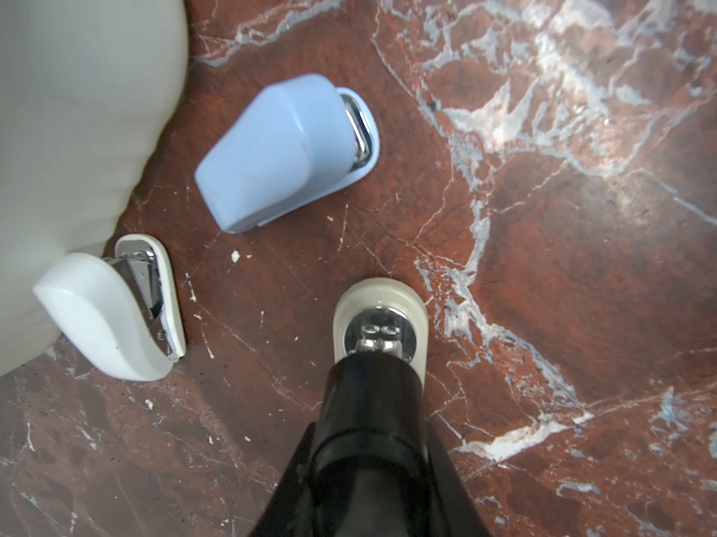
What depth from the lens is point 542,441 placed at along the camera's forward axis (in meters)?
0.120

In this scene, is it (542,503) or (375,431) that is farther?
(542,503)

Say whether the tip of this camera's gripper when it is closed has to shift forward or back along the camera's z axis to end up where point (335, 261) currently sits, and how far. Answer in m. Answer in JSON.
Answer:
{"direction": "forward", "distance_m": 0.030}

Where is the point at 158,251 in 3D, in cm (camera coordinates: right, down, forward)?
(-9.1, -0.7, 14.2)

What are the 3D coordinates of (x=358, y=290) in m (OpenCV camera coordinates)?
(0.000, 0.008, 0.112)

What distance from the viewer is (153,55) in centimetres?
9.7

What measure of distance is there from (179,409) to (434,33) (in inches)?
8.24

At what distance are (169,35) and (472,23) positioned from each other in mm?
95

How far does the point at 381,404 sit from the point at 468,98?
3.51 inches

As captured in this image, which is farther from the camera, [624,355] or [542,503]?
[542,503]

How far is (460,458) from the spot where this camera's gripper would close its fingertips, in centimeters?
6.5

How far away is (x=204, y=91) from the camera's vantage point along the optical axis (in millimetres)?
120

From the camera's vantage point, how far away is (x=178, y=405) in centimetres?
17.7

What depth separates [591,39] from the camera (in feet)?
0.269

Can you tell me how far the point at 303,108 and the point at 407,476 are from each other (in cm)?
8.0

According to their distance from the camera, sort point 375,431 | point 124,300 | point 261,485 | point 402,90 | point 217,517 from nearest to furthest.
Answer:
point 375,431
point 402,90
point 124,300
point 261,485
point 217,517

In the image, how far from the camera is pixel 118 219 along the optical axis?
142 millimetres

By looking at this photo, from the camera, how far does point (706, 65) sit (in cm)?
7.7

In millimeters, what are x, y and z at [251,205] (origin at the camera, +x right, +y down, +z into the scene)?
(-31, -17, 91)

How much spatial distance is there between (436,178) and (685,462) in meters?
0.136

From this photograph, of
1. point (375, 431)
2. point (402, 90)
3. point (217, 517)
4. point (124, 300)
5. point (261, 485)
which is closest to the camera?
point (375, 431)

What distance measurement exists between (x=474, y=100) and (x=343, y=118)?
0.046 m

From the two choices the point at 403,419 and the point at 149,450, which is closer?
the point at 403,419

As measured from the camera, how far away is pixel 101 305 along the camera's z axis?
0.396 feet

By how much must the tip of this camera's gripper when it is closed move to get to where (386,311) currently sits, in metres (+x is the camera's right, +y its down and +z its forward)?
(0.006, -0.036, 0.013)

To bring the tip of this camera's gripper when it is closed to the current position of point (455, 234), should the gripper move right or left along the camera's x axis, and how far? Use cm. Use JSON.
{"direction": "right", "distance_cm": 3.1}

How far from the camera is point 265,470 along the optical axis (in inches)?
6.78
